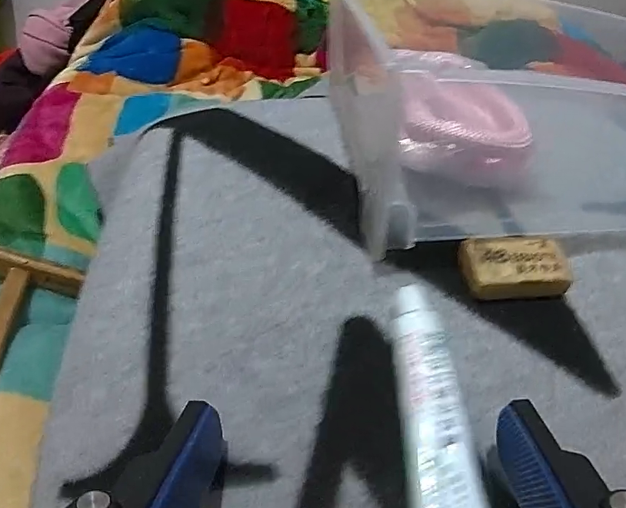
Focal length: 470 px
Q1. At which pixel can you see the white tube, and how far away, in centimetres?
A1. (438, 421), 12.1 cm

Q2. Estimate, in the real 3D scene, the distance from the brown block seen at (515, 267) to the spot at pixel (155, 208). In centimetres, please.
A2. Approximately 15.2 cm.

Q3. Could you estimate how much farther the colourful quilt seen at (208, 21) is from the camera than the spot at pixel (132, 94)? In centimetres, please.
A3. Around 8.1 cm, I think.

